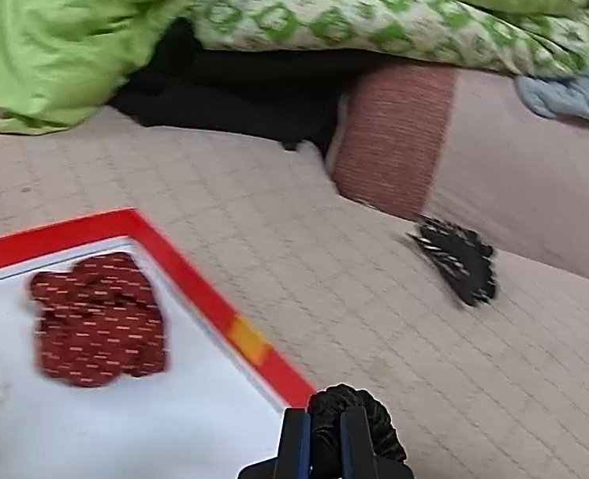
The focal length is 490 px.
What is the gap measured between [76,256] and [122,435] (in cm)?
13.7

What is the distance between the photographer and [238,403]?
0.244m

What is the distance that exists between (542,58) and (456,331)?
35.1cm

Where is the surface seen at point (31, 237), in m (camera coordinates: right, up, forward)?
(-0.165, 0.006, 0.274)

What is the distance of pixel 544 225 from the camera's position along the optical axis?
20.98 inches

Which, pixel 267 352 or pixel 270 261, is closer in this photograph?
pixel 267 352

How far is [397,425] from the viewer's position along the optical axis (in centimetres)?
26.8

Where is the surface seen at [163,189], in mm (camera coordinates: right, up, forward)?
(-109, 43, 396)

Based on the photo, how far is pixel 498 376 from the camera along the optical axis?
0.329 metres

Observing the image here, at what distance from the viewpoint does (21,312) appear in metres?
0.246

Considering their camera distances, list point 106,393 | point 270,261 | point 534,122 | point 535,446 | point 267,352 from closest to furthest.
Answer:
point 106,393 < point 267,352 < point 535,446 < point 270,261 < point 534,122

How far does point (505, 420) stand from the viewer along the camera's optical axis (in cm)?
29.1

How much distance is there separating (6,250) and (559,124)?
0.567m

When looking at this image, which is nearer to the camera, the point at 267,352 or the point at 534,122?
the point at 267,352

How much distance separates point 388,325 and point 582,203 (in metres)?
0.353

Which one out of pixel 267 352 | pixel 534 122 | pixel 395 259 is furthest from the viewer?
pixel 534 122

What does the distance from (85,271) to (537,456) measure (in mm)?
304

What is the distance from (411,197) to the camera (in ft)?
1.725

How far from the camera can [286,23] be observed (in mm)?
466

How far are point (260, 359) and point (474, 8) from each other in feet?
1.477

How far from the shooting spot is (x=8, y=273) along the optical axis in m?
0.264

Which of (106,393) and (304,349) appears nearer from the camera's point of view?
(106,393)

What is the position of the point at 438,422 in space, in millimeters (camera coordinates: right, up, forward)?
(89, -113, 277)
